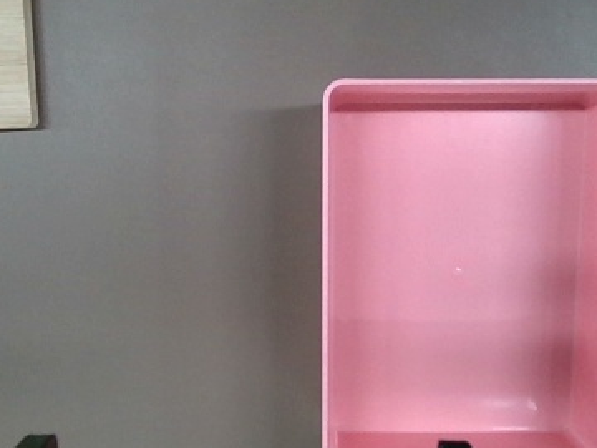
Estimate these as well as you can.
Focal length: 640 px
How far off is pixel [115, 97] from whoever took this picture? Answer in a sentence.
The camera depth at pixel [115, 97] is 21.8 inches.

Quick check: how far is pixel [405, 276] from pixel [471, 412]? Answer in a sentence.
A straight line from pixel [405, 276] to pixel [471, 412] would be 5.6 inches long.

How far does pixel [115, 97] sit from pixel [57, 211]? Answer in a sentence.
The distance of pixel [57, 211] from pixel [115, 97] is about 4.5 inches.

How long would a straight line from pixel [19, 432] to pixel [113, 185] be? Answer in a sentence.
The 3D distance between pixel [19, 432] and pixel [113, 185] comes to 9.9 inches.

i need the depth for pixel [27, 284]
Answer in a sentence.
The distance between the camera and pixel [27, 284] comes out to 22.7 inches.

